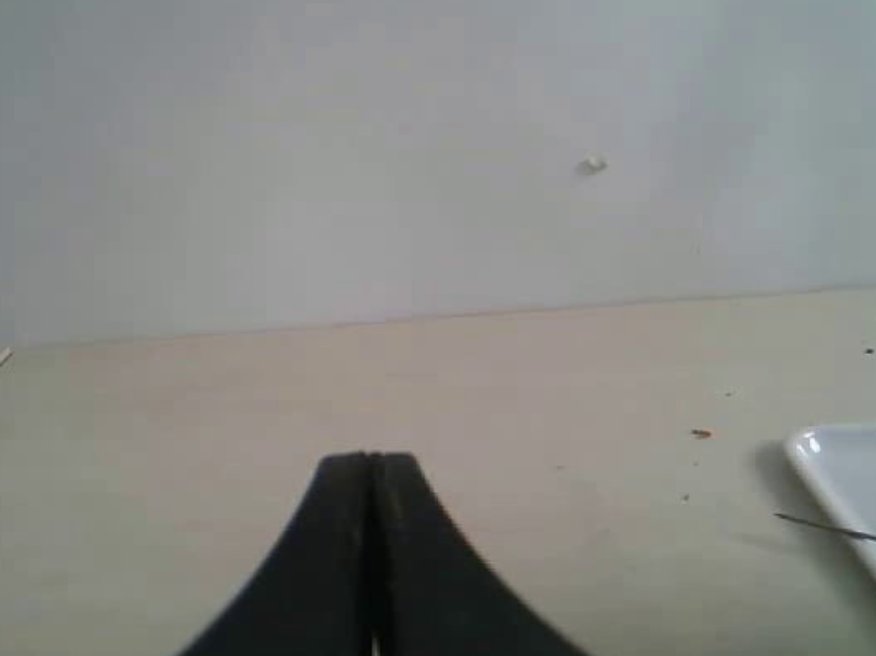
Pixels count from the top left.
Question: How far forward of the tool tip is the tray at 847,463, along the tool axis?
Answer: 30.3 cm.

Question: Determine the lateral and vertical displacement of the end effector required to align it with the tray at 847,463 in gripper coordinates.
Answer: Right 27.7 cm / down 18.1 cm.

